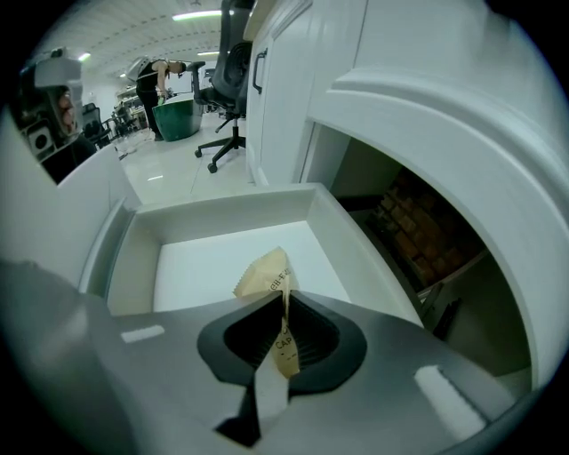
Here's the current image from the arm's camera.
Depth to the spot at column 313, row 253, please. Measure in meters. Around 0.150m.
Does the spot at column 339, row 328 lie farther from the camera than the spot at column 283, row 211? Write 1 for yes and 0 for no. 0
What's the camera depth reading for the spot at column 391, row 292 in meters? Around 0.083m.
